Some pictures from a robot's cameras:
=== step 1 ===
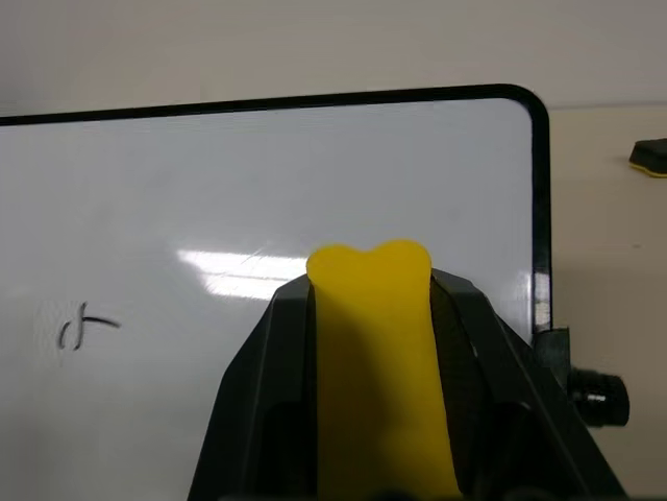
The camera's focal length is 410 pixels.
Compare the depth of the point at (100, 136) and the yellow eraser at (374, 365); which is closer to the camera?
The yellow eraser at (374, 365) is closer.
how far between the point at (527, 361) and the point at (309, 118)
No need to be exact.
About 4 inches, straight-line.
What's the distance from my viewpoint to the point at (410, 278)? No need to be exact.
That's 4 inches.
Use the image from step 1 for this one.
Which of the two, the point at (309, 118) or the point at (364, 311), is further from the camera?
The point at (309, 118) is the more distant one.
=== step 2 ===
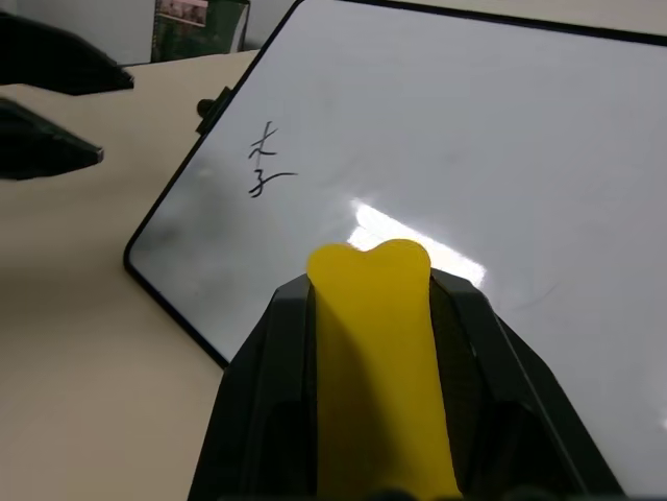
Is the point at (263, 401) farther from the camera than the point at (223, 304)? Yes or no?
No
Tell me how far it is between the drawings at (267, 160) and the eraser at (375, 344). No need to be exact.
The distance is about 6 inches.
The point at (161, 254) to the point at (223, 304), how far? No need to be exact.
Best guess: 2 inches.
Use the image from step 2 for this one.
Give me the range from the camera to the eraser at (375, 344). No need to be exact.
Estimated at 3 inches.
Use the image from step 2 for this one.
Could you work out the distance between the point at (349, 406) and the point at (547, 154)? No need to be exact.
Just about 5 inches.
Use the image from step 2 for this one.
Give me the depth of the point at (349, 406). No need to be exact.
It's about 3 inches away.
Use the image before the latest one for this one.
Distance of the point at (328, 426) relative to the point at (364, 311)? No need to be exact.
Best guess: 1 inch.
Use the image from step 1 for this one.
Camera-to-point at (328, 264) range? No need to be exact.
It's 4 inches away.
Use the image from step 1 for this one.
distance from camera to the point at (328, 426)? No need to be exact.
Estimated at 3 inches.
